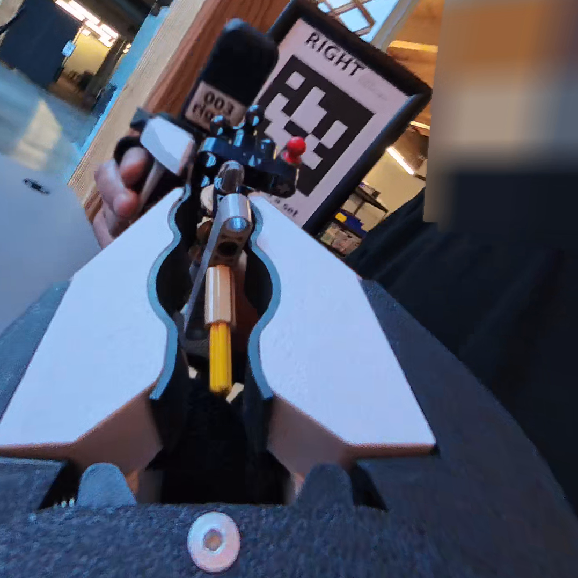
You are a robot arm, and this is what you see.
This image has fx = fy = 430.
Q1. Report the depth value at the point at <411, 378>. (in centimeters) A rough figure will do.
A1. 8 centimeters

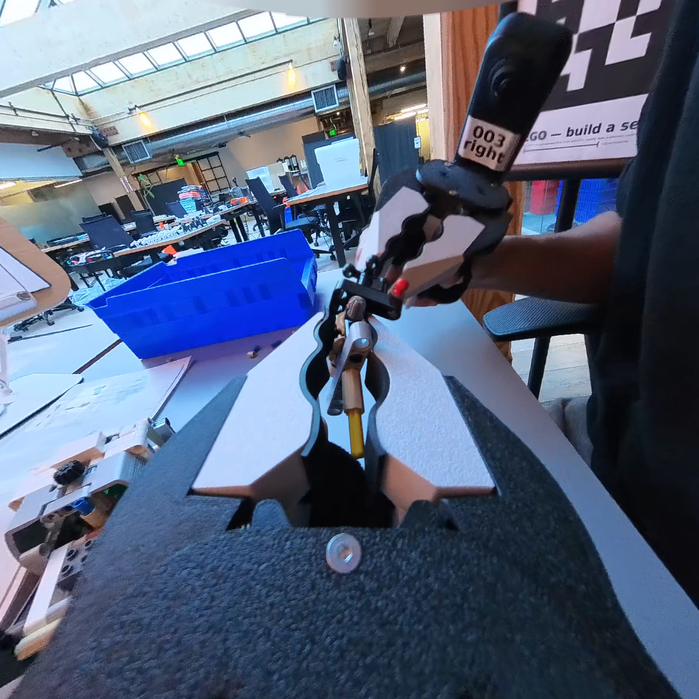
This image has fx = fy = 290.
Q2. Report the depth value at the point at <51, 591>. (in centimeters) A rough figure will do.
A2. 14 centimeters

